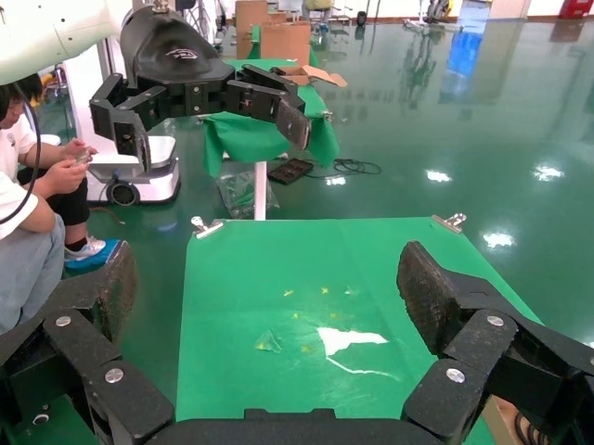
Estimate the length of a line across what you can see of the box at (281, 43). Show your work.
Actual span: about 31.3 cm
Endpoints: (261, 43), (309, 43)
Span in the image = 309 - 261 = 48 px
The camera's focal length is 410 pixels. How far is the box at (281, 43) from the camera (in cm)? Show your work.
Distance from the camera = focal length * actual span / span in the image = 410 * 31.3 / 48 = 267.4 cm
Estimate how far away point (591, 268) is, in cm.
170.1
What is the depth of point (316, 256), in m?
0.785
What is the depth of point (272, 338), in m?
0.620
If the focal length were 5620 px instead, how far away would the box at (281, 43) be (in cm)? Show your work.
Distance from the camera = focal length * actual span / span in the image = 5620 * 31.3 / 48 = 3664.7 cm
